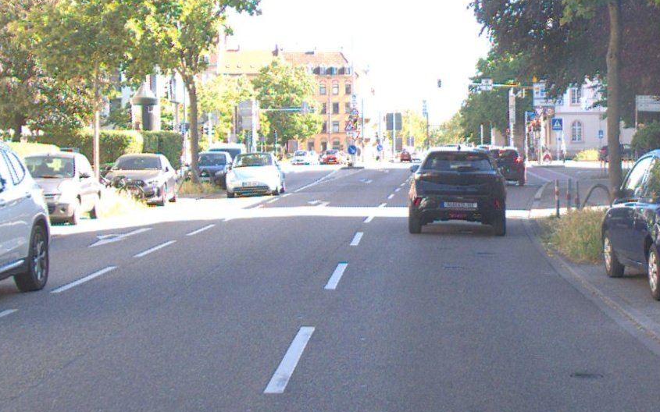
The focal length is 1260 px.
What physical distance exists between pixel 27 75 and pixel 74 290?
41.8m

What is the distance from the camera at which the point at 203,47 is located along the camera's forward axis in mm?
45211

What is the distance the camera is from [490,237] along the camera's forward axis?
2211cm

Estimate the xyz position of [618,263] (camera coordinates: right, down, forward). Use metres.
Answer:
(3.46, 0.66, 14.95)

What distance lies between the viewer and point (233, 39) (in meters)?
45.1

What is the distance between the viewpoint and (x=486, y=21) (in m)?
49.3

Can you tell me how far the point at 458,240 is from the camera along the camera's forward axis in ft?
69.9

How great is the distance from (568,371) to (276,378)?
2.07 metres

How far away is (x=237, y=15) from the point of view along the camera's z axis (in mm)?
45871

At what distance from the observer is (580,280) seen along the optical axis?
1507 centimetres

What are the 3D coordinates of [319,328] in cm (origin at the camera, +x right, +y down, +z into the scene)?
(-8, 100, 1082)

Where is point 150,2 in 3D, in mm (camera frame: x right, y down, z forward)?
(-4472, -4849, 31799)

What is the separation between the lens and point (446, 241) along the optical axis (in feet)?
68.3

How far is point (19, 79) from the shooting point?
54.2 m

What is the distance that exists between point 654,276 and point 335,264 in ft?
17.6

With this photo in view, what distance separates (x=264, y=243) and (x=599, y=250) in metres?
5.53

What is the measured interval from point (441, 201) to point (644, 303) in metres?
9.29
